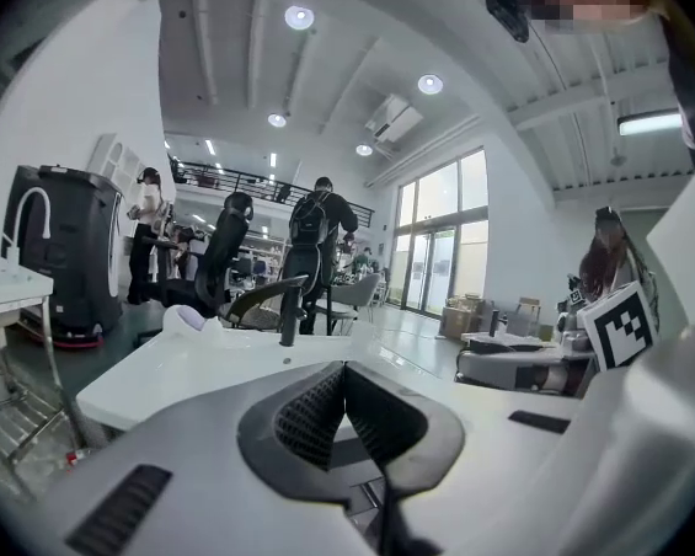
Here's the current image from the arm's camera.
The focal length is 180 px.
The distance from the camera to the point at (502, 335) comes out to 1.06m.
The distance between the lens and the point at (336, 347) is 0.57m.
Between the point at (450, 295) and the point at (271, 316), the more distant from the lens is the point at (450, 295).
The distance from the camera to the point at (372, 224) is 6.90m.
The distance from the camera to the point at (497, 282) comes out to 2.80m.
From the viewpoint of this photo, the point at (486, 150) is 3.02m away.
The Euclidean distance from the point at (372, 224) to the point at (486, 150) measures 4.47m.
